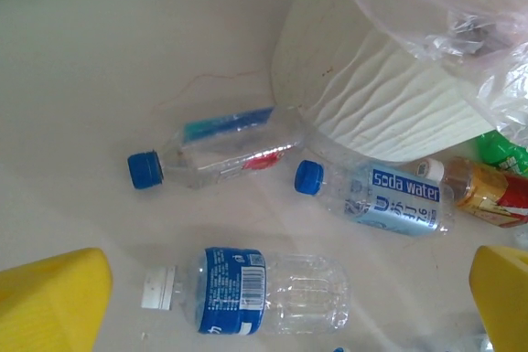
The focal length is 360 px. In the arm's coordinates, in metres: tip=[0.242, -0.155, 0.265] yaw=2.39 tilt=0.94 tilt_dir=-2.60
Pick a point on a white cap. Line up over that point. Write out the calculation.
White cap: at (159, 288)
Going straight down, the gripper lands at: (196, 289)
Gap right in the image ≈ -0.026 m
Gap up in the image ≈ 0.000 m
Image right, in the arm's axes = (cos(yaw), sin(yaw)) = (cos(2.39), sin(2.39)) = (-0.731, 0.683)
Image up, in the arm's axes = (-sin(yaw), cos(yaw)) = (-0.683, -0.731)
Move = gap right × image right + gap up × image up = -0.026 × (-0.731, 0.683) + 0.000 × (-0.683, -0.731) = (0.019, -0.018) m
Target = tip + move = (0.242, -0.155) + (0.019, -0.018) = (0.261, -0.173) m
Distance to move = √(0.019² + (-0.018)²) = 0.026 m
Lined up before the move (within 0.02 m)? 0.026 ≥ 0.02, so no
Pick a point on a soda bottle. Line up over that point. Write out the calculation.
Soda bottle: at (393, 201)
Going straight down, the gripper lands at: (196, 289)
Gap right in the image ≈ 0.173 m
Gap up in the image ≈ 0.076 m
Image right, in the arm's axes = (cos(yaw), sin(yaw)) = (cos(2.39), sin(2.39)) = (-0.731, 0.683)
Image up, in the arm's axes = (-sin(yaw), cos(yaw)) = (-0.683, -0.731)
Move = gap right × image right + gap up × image up = 0.173 × (-0.731, 0.683) + 0.076 × (-0.683, -0.731) = (-0.178, 0.063) m
Target = tip + move = (0.242, -0.155) + (-0.178, 0.063) = (0.064, -0.092) m
Distance to move = √((-0.178)² + 0.063²) = 0.189 m
Lined up before the move (within 0.02 m)? 0.189 ≥ 0.02, so no
